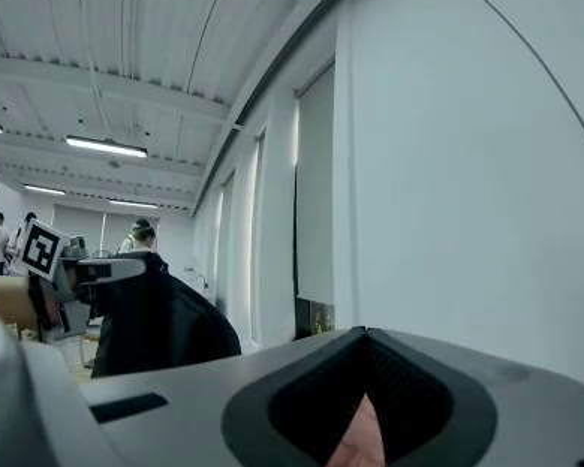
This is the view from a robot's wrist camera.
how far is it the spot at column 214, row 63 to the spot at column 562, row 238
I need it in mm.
2676 millimetres.
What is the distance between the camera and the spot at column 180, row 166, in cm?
433.1 centimetres.
